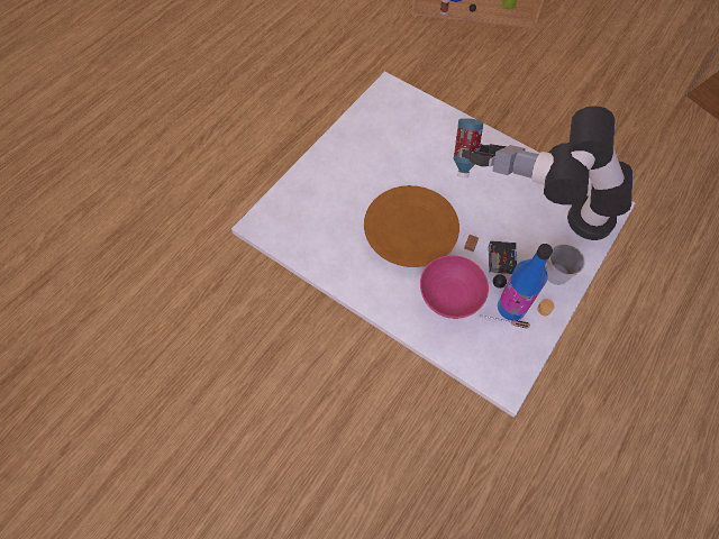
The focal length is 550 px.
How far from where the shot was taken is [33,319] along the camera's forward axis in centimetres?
228.1

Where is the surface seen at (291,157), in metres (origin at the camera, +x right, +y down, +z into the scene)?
(-0.320, -0.534, 2.638)

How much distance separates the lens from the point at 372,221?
1.49 m

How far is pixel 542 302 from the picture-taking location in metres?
1.36

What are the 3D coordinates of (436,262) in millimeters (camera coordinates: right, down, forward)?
(198, -19, 1388)

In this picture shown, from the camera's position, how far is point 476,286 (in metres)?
1.39

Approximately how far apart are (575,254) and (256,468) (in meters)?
1.35

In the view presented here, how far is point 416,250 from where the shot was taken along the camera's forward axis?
4.772ft

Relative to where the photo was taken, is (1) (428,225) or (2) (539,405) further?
(2) (539,405)

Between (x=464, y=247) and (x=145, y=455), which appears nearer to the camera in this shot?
(x=464, y=247)

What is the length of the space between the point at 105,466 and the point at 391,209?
141.2cm

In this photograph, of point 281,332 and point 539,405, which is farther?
point 281,332

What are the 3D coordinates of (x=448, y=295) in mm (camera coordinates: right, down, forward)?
(231, 68, 1393)

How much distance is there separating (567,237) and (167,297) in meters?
1.61

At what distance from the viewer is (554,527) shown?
6.172ft

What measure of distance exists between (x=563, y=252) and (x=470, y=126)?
40.5 centimetres

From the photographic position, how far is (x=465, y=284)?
140.4 centimetres

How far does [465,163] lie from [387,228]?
0.28 m

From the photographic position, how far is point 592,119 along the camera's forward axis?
1194 mm

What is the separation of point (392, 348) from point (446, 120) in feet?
3.11

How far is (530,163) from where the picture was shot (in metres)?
1.26
